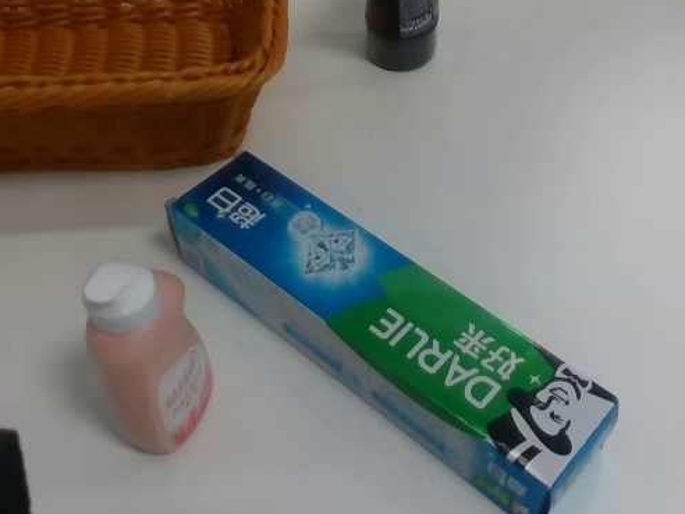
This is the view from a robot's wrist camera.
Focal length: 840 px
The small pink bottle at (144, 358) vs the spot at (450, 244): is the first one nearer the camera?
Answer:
Yes
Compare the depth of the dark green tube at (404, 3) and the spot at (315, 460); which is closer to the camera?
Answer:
The spot at (315, 460)
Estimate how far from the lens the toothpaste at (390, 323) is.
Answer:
38.6 centimetres
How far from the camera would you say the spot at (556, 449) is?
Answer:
34.6 centimetres
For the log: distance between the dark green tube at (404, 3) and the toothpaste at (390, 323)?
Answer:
22.7 centimetres
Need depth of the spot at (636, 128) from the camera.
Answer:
51.7 centimetres
